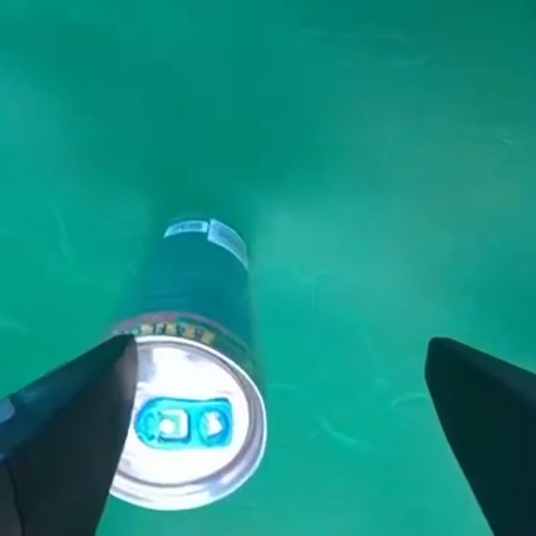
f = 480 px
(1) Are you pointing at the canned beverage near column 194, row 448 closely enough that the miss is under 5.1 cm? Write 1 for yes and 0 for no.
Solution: 1
